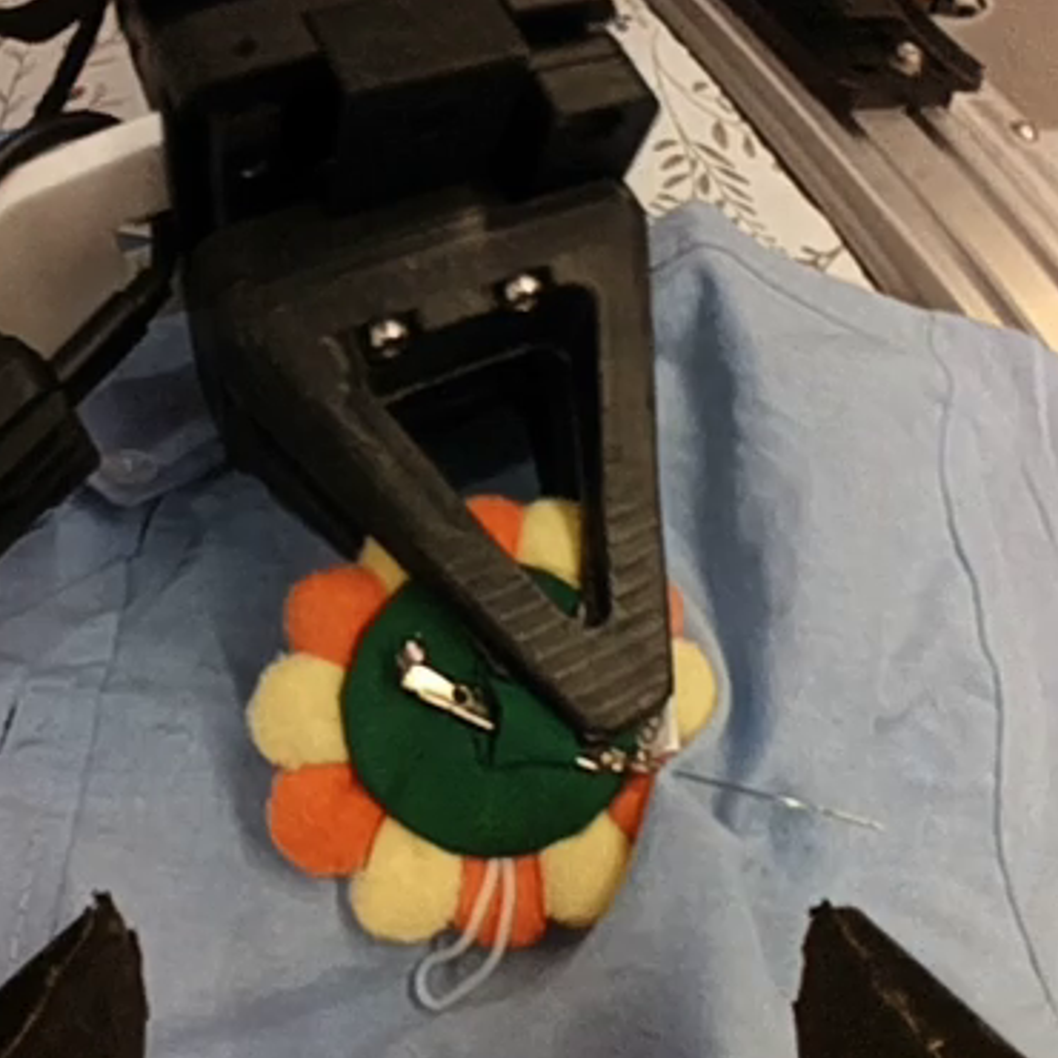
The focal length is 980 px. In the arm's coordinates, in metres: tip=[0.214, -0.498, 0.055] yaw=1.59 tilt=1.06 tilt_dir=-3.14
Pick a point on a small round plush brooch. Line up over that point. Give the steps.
Small round plush brooch: pixel (436, 784)
Spot straight below the gripper: (464, 994)
Gap right in the picture ≈ -0.003 m
Gap up in the picture ≈ 0.026 m
Picture right, in the arm's axes = (cos(yaw), sin(yaw)) = (cos(1.59), sin(1.59)) = (-0.019, 1.000)
Picture up, in the arm's axes = (-sin(yaw), cos(yaw)) = (-1.000, -0.019)
Move = gap right × picture right + gap up × picture up = -0.003 × (-0.019, 1.000) + 0.026 × (-1.000, -0.019) = (-0.026, -0.003) m
New position = tip + move = (0.214, -0.498) + (-0.026, -0.003) = (0.188, -0.501) m
Distance to move = √((-0.026)² + (-0.003)²) = 0.026 m
Lined up to begin with (within 0.02 m)? 0.026 ≥ 0.02, so no
